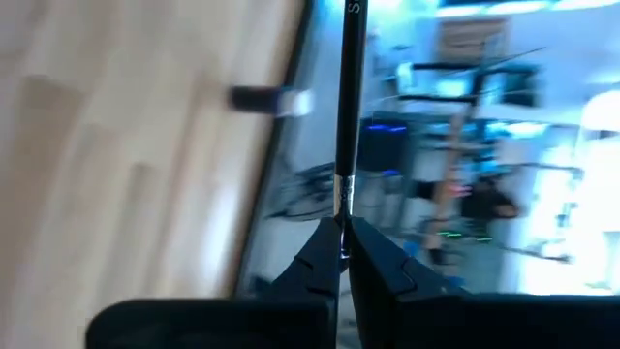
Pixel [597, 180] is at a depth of 296 centimeters.
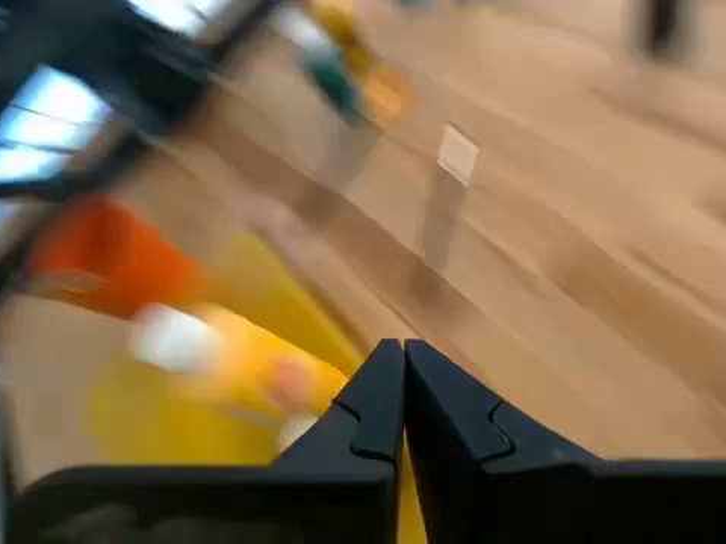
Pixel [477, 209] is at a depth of 37 centimeters.
